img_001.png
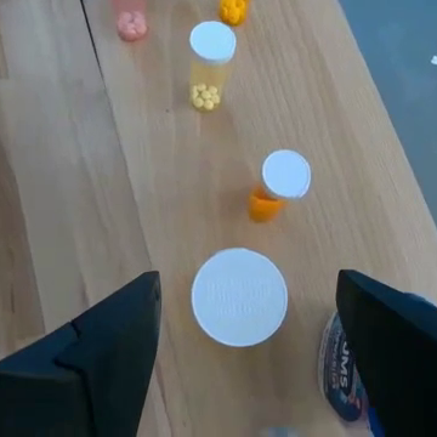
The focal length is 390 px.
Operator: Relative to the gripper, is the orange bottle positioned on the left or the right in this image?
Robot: right
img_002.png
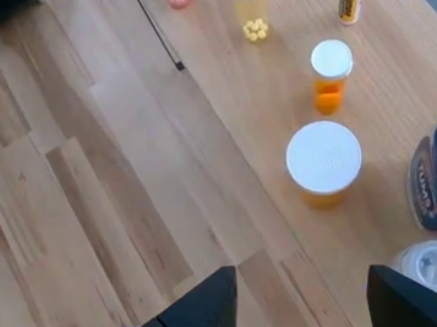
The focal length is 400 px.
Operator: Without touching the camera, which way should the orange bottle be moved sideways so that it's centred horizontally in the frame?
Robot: left
